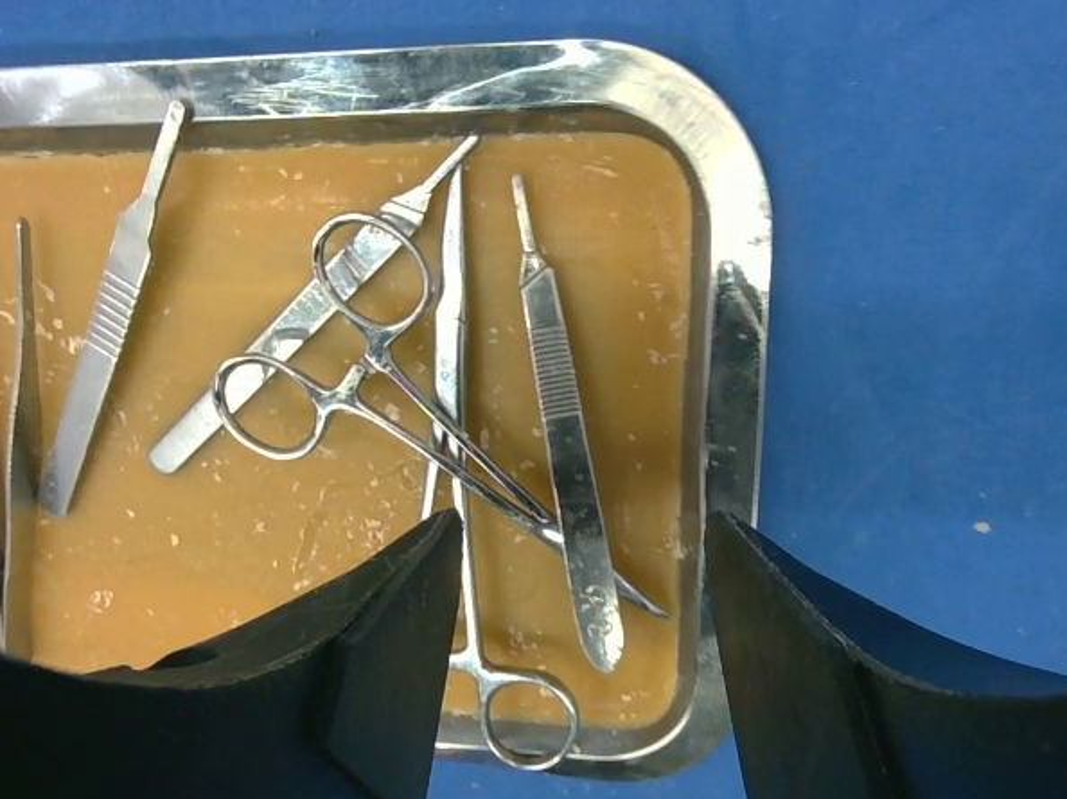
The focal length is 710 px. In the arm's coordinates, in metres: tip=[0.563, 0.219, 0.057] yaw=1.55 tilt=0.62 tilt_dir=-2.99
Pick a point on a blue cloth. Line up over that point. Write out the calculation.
Blue cloth: at (956, 148)
Going straight down, the gripper lands at: (594, 492)
Error right in the image ≈ 0.075 m
Error up in the image ≈ 0.078 m
Image right, in the arm's axes = (cos(yaw), sin(yaw)) = (cos(1.55), sin(1.55)) = (0.021, 1.000)
Image up, in the arm's axes = (-sin(yaw), cos(yaw)) = (-1.000, 0.021)
Move = error right · image right + error up · image up = 0.075 · (0.021, 1.000) + 0.078 · (-1.000, 0.021) = (-0.076, 0.077) m
Target = tip + move = (0.563, 0.219) + (-0.076, 0.077) = (0.487, 0.296) m
Distance to move = √((-0.076)² + 0.077²) = 0.108 m
Lined up before the move (within 0.02 m)? 0.108 ≥ 0.02, so no
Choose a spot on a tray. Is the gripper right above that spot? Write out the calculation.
Tray: at (532, 88)
Going straight down, the gripper lands at: (594, 492)
Error right in the image ≈ -0.012 m
Error up in the image ≈ 0.089 m
Image right, in the arm's axes = (cos(yaw), sin(yaw)) = (cos(1.55), sin(1.55)) = (0.021, 1.000)
Image up, in the arm's axes = (-sin(yaw), cos(yaw)) = (-1.000, 0.021)
Move = error right · image right + error up · image up = -0.012 · (0.021, 1.000) + 0.089 · (-1.000, 0.021) = (-0.089, -0.010) m
Target = tip + move = (0.563, 0.219) + (-0.089, -0.010) = (0.474, 0.209) m
Distance to move = √((-0.089)² + (-0.010)²) = 0.090 m
Lined up (within 0.02 m)? 0.090 ≥ 0.02, so no
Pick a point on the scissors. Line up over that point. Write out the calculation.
Scissors: at (493, 677)
Going straight down, the gripper lands at: (594, 492)
Error right in the image ≈ -0.029 m
Error up in the image ≈ -0.057 m
Image right, in the arm's axes = (cos(yaw), sin(yaw)) = (cos(1.55), sin(1.55)) = (0.021, 1.000)
Image up, in the arm's axes = (-sin(yaw), cos(yaw)) = (-1.000, 0.021)
Move = error right · image right + error up · image up = -0.029 · (0.021, 1.000) + (-0.057) · (-1.000, 0.021) = (0.056, -0.030) m
Target = tip + move = (0.563, 0.219) + (0.056, -0.030) = (0.619, 0.189) m
Distance to move = √(0.056² + (-0.030)²) = 0.064 m
Lined up before the move (within 0.02 m)? 0.064 ≥ 0.02, so no
